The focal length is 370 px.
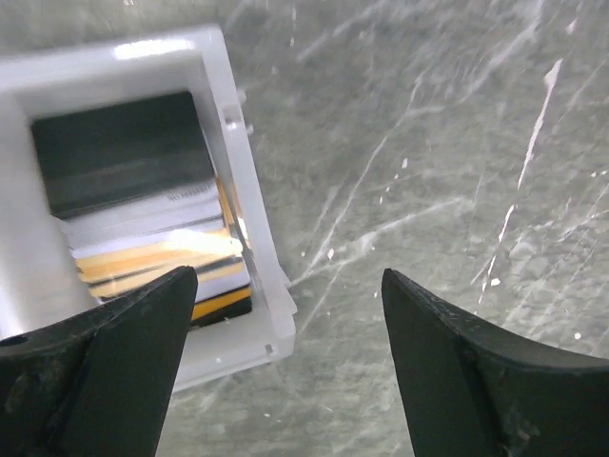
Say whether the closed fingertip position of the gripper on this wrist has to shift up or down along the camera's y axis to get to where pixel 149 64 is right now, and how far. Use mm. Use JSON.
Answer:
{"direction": "up", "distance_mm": 85}

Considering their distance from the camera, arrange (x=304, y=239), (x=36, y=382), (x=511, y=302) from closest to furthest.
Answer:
(x=36, y=382), (x=304, y=239), (x=511, y=302)

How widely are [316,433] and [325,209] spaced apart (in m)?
0.176

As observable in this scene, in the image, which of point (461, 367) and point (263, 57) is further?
point (263, 57)

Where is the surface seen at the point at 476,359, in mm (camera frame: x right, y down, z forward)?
(32, 24, 68)

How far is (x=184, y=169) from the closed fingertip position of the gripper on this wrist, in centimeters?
10.4

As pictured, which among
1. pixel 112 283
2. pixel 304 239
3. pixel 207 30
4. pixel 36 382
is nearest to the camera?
pixel 36 382

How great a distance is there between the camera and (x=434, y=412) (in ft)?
0.293

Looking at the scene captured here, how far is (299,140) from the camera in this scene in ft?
0.802

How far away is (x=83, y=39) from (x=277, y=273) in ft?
0.561

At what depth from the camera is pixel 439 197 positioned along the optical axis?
10.86 inches

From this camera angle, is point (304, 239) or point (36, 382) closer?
point (36, 382)

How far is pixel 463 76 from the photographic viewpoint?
10.34 inches

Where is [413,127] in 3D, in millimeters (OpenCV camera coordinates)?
(77, -73, 261)

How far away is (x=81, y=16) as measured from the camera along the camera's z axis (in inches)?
8.01

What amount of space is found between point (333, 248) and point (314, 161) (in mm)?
62

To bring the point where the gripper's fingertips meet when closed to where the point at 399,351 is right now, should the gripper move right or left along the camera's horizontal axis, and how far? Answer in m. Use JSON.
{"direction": "right", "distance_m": 0.030}

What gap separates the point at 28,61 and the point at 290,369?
0.768ft

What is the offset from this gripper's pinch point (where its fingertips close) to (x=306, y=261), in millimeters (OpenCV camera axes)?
(1, 2, 112)

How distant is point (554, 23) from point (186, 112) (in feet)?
0.891

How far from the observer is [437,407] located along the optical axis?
0.087m

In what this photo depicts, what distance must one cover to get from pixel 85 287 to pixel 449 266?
0.841 ft

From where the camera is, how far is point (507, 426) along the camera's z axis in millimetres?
61

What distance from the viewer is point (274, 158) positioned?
0.243 metres

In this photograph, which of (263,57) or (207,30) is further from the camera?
(263,57)

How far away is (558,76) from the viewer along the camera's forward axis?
0.920 feet

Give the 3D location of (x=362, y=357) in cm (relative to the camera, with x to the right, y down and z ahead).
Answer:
(4.5, 9.7, 28.7)
